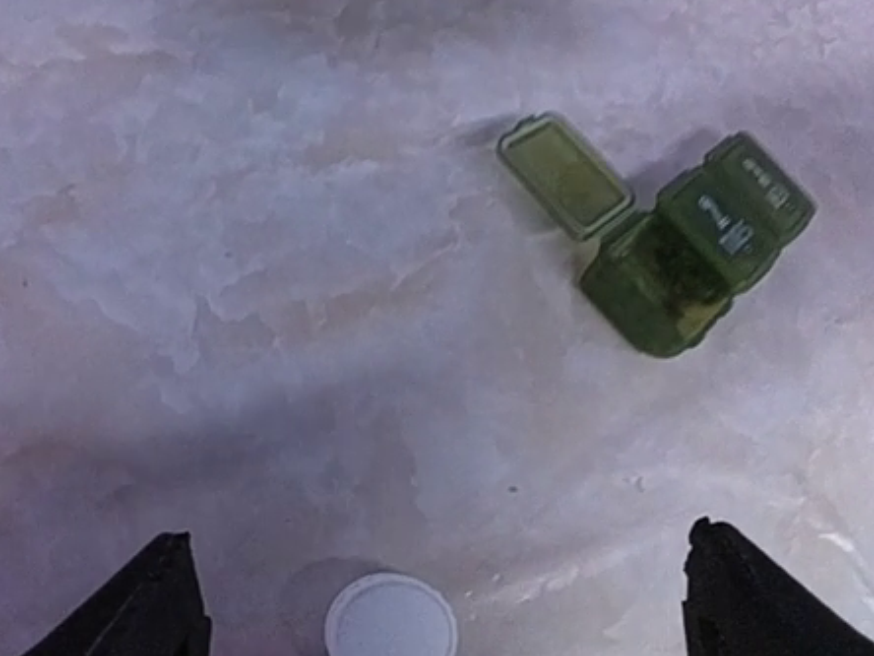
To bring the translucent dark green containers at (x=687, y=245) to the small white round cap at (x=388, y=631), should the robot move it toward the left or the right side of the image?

Left.

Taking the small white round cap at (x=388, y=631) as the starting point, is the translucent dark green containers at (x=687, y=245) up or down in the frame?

Up.

